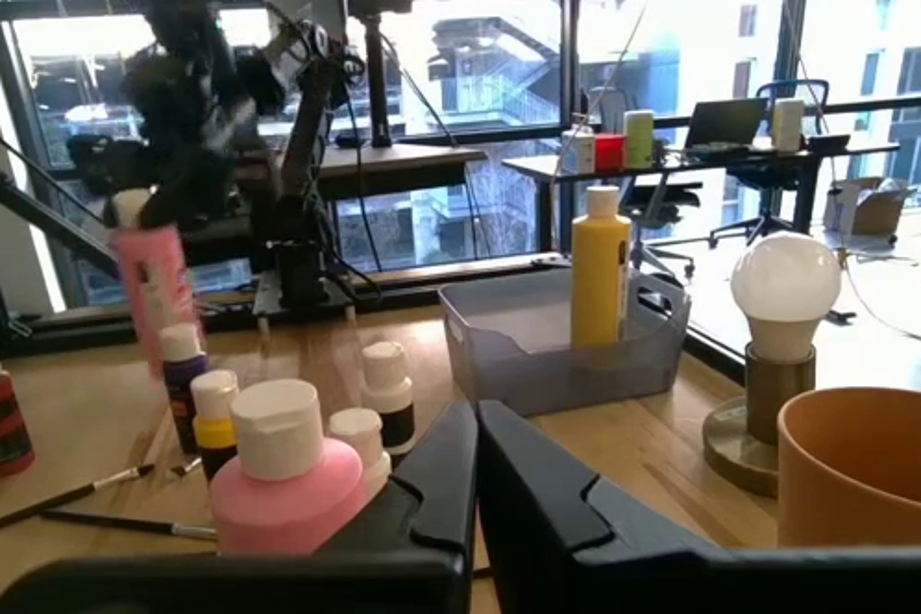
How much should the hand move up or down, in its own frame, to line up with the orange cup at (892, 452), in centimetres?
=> For the arm to point straight at the orange cup at (892, 452), its up/down shift in the gripper's frame is 8.1 cm down.
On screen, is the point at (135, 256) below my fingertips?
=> No.
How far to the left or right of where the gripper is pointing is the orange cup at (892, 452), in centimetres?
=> 18.1 cm right, more or less.
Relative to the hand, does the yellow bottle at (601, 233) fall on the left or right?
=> Right, judging by the image.
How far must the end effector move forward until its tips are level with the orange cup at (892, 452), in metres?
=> Approx. 0.117 m.
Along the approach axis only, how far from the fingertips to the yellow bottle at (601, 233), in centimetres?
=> Close to 37.8 cm.
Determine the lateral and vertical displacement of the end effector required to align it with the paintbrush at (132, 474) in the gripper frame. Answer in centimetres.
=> To center the paintbrush at (132, 474) on the tool axis, the gripper moves 23.2 cm left and 20.6 cm down.
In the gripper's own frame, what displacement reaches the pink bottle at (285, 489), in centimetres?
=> Measured from the fingertips in the end effector's frame, the pink bottle at (285, 489) lies 5.4 cm left, 5.5 cm down and 5.7 cm forward.
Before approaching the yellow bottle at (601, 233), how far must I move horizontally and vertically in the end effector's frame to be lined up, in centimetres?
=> It's 12.6 cm right and 4.6 cm down in the gripper's frame.
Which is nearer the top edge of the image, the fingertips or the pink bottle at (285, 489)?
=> The fingertips are nearer the top of the image than the pink bottle at (285, 489).
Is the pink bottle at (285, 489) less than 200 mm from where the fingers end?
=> Yes.
